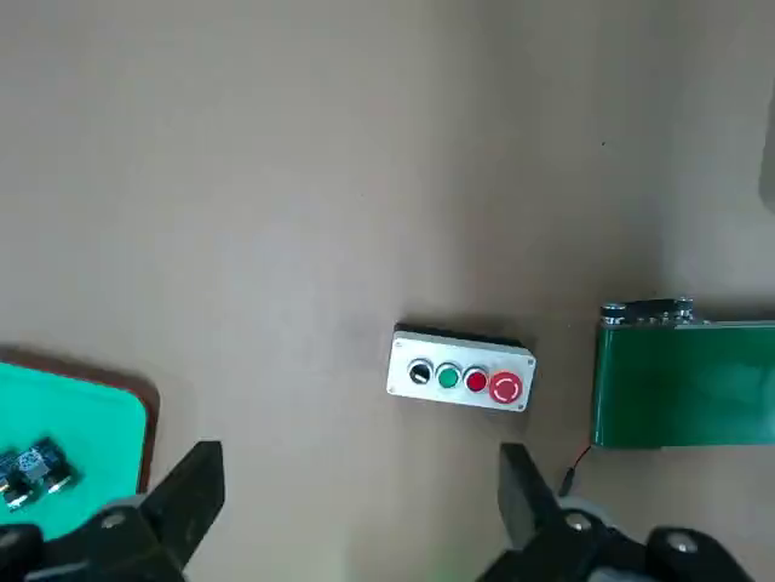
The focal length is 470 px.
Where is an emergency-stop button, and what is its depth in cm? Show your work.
Location: (504, 384)
Edges: (489, 387), (521, 387)
Apparent span = 521 - 489 = 32 px
Physical span: about 3.6 cm
Distance = focal length * physical span / apparent span = 470 * 3.6 / 32 = 52.9 cm
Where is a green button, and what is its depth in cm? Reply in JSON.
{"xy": [448, 378], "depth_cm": 54.9}
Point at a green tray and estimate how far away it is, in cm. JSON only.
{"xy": [95, 421], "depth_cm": 63.6}
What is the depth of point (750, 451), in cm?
64.8
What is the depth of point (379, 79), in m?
0.554
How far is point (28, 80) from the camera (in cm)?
55.7
